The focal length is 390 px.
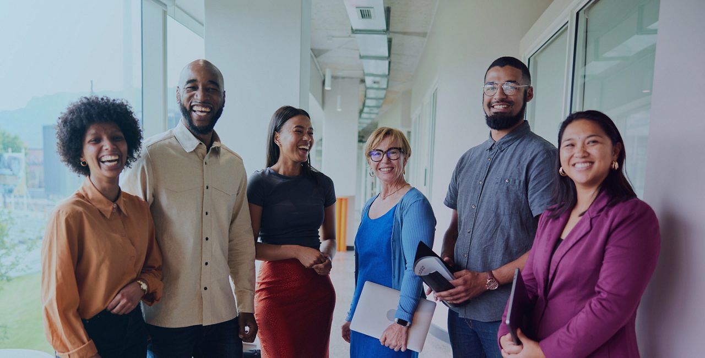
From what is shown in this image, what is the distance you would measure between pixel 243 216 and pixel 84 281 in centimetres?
68

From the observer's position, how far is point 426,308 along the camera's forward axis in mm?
1615

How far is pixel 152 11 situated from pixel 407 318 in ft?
11.0

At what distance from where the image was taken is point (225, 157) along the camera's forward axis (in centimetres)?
180

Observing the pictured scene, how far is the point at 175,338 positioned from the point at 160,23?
2982 millimetres

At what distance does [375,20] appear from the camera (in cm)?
436

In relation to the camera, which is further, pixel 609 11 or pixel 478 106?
pixel 478 106

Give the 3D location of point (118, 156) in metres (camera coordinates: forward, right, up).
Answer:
(1.37, -0.83, 0.08)

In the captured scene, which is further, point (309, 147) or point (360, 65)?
point (360, 65)

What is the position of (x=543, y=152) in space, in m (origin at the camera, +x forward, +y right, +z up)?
(1.49, 0.74, 0.10)

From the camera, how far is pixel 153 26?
3.41 metres

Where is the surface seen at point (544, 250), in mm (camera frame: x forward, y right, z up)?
(1211, 602, -225)

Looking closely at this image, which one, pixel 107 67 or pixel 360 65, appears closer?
pixel 107 67

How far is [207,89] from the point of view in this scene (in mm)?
1692

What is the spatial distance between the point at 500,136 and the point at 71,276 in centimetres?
165

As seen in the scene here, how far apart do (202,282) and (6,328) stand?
5.38ft

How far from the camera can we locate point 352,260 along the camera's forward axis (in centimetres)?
763

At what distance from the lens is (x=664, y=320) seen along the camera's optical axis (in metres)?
1.09

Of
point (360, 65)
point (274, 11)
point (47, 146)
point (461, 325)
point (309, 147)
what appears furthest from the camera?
point (360, 65)

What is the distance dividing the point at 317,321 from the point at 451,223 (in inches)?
33.4

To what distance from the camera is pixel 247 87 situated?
3.00 m

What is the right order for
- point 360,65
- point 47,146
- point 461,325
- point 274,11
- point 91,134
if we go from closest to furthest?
point 91,134
point 461,325
point 47,146
point 274,11
point 360,65

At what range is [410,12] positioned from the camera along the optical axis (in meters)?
5.08
